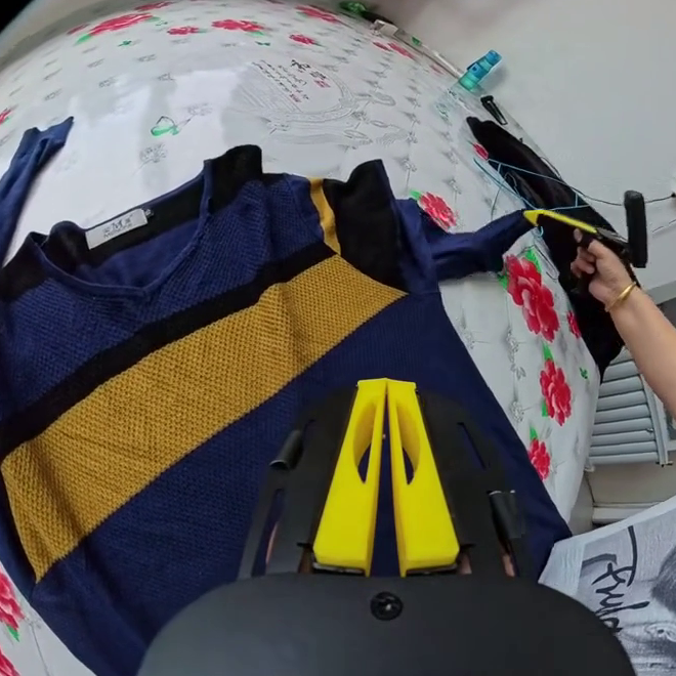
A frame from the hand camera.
**Which is farther out, the spot at (225, 300) or the spot at (311, 177)?**
The spot at (311, 177).

**Could you estimate how far the spot at (508, 285) is from the camera?**
Approx. 19.1 inches.

**Can you see whether the spot at (328, 292) or the spot at (260, 345) is farther from the camera?**
The spot at (328, 292).

**what depth is the spot at (358, 131) at**
Approx. 18.2 inches.

**depth of the spot at (555, 372)**
Approx. 18.3 inches.

**For the log: distance between the spot at (555, 372) and the spot at (225, 300)?**
Approx. 22.9 inches.

